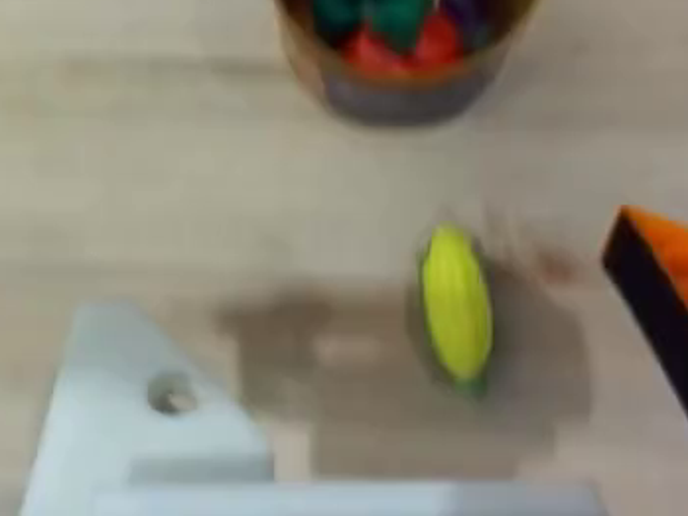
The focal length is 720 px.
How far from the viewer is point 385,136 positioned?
467 mm

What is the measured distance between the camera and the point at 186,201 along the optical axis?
453 mm

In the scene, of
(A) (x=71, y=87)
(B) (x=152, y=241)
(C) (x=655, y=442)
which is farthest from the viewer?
(A) (x=71, y=87)

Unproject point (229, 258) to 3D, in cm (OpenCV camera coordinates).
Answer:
(-7.1, 0.1, 44.0)

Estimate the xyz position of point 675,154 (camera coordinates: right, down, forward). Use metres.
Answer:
(0.201, -0.064, 0.462)

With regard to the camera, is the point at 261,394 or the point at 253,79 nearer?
the point at 261,394

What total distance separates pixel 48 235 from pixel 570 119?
342mm

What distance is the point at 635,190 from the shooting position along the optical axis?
45.5cm

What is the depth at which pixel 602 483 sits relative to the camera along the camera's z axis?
40.1cm

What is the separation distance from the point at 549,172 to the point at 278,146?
0.557 feet

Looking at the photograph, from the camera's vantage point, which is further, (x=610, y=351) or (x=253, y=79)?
(x=253, y=79)

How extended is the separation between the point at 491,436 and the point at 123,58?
345 millimetres

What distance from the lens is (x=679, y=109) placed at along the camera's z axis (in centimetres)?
47.2

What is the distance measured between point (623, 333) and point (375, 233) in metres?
0.15

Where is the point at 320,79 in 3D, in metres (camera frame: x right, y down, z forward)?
(-0.015, -0.108, 0.433)

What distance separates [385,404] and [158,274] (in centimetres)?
15.7

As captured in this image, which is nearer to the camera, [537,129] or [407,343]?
[407,343]

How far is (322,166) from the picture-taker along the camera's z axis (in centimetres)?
46.0

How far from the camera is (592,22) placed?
495mm

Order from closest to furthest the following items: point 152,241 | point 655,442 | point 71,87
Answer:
point 655,442, point 152,241, point 71,87

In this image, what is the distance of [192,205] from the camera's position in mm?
451

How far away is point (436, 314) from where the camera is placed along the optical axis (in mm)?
396

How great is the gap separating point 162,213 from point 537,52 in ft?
0.88
